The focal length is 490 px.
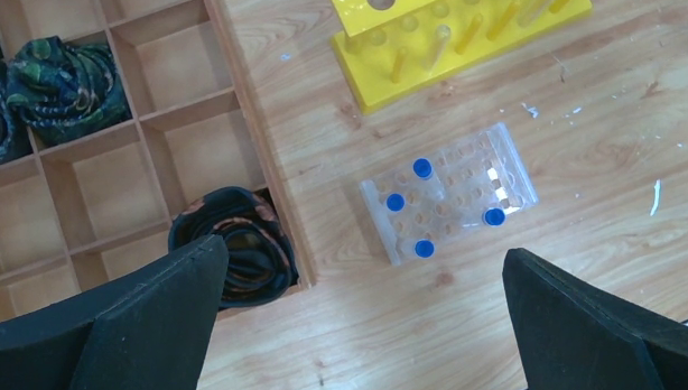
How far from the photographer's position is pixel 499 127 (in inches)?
15.80

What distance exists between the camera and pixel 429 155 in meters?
0.417

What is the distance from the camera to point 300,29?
44.7cm

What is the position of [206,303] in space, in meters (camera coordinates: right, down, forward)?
(-0.038, 0.030, 0.137)

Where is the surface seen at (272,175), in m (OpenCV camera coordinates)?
(-0.057, -0.016, 0.393)

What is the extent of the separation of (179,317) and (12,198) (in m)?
0.409

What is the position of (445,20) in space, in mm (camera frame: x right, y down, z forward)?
(92, -157, 431)

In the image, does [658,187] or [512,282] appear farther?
[658,187]

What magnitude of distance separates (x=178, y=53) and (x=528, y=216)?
34.9 cm

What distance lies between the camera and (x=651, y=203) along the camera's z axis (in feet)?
1.401

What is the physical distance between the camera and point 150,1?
0.448 metres

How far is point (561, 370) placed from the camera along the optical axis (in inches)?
4.03

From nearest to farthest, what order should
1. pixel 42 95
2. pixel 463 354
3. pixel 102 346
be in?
pixel 102 346 < pixel 42 95 < pixel 463 354

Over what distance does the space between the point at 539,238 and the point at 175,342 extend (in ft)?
1.245

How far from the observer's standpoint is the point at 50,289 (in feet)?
1.408

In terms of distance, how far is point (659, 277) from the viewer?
422 millimetres

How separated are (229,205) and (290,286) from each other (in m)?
0.079

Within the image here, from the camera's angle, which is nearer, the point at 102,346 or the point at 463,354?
the point at 102,346

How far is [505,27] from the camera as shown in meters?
0.429

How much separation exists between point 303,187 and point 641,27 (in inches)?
13.86

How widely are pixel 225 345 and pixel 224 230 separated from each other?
0.396 ft

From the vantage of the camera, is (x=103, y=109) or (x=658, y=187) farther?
(x=658, y=187)

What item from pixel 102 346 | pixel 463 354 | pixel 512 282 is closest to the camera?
pixel 102 346
